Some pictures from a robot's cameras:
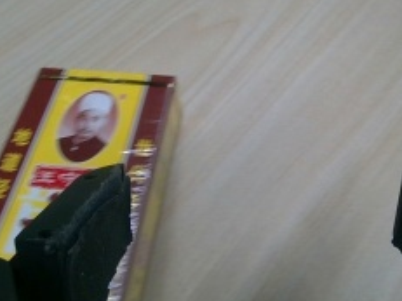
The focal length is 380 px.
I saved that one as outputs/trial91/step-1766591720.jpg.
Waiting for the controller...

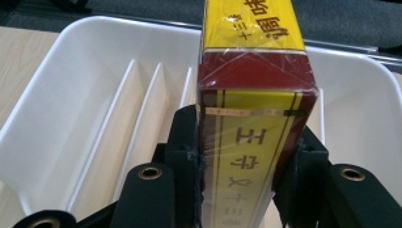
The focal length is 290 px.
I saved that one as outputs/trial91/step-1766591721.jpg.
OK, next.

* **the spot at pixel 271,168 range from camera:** 8 cm
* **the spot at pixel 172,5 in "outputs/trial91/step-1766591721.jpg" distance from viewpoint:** 140 cm
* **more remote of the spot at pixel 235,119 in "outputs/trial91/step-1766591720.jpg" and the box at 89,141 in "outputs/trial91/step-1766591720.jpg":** the spot at pixel 235,119 in "outputs/trial91/step-1766591720.jpg"
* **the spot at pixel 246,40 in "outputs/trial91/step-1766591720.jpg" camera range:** 20 cm
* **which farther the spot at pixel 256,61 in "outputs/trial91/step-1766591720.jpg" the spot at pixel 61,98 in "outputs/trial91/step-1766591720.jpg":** the spot at pixel 256,61 in "outputs/trial91/step-1766591720.jpg"
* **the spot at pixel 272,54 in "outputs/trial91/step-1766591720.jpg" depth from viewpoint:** 19 cm
